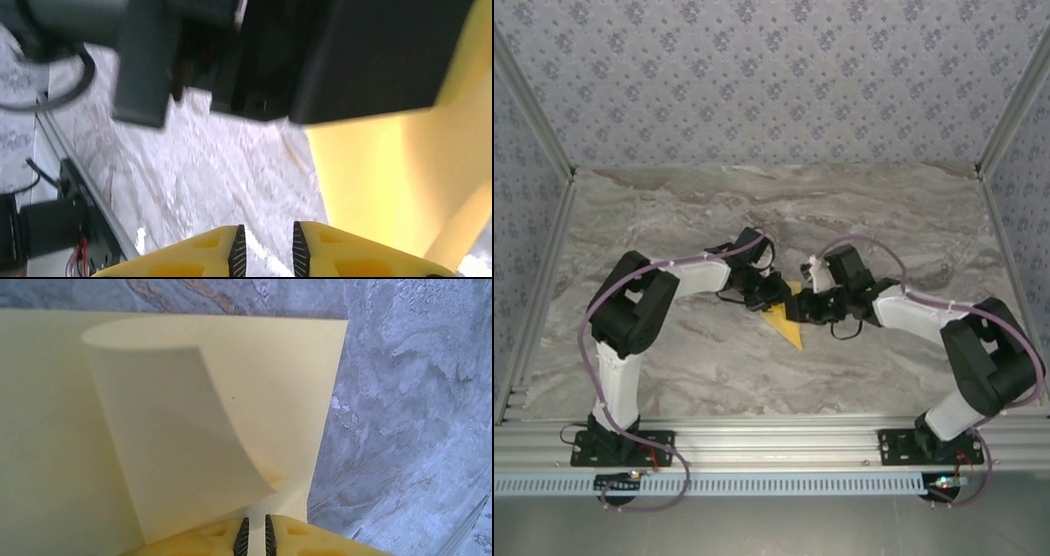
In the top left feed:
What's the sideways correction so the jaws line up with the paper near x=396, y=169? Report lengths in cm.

Centering the tool tip on the paper near x=396, y=169 calls for a sideways translation of 5.2 centimeters to the right.

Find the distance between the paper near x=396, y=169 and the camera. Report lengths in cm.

Seen from the camera, the paper near x=396, y=169 lies at a depth of 14.0 centimeters.

